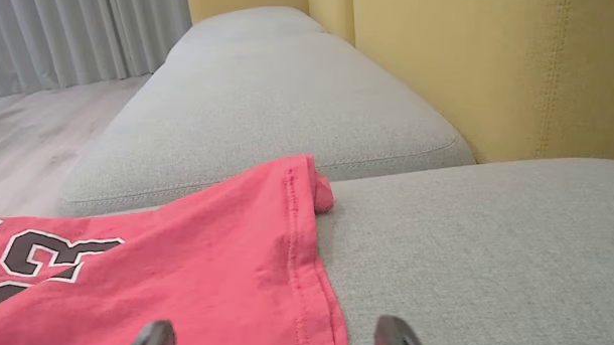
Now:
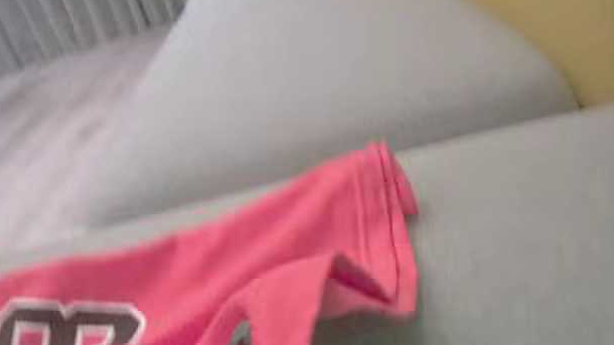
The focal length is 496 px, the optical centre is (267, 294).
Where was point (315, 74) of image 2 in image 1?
[269, 121]
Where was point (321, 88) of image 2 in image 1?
[273, 131]
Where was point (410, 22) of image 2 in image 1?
[353, 92]
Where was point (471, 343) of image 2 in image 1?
[345, 285]
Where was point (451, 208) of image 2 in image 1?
[351, 211]
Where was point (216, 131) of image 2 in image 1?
[180, 155]
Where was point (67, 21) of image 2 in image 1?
[50, 61]
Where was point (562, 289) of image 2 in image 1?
[413, 258]
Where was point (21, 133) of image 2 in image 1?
out of view
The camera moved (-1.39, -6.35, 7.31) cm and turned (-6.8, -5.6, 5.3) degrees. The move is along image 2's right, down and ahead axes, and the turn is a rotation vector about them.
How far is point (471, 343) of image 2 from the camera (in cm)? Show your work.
In image 1: (345, 285)
Lens distortion: small
Corrected for the turn = (345, 285) rotated by (6.8, 5.6, -5.3) degrees = (393, 215)
Disparity in y = 215 - 343 = -128 px
Pixels from centre = 215 - 294 = -79 px
Depth = (focal length * move down - pixels from centre * move ahead) / disparity = (496 * (-6.35) - (-79) * 7.31) / (-128) = (-3149.6 - (-577.49)) / (-128) = -2572.11 / (-128) = 20.1 cm
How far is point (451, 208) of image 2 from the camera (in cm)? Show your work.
In image 1: (351, 211)
Lens distortion: small
Corrected for the turn = (351, 211) rotated by (6.8, 5.6, -5.3) degrees = (394, 136)
Disparity in y = 136 - 208 = -72 px
Pixels from centre = 136 - 294 = -158 px
Depth = (focal length * move down - pixels from centre * move ahead) / disparity = (496 * (-6.35) - (-158) * 7.31) / (-72) = (-3149.6 - (-1154.98)) / (-72) = -1994.62 / (-72) = 27.7 cm
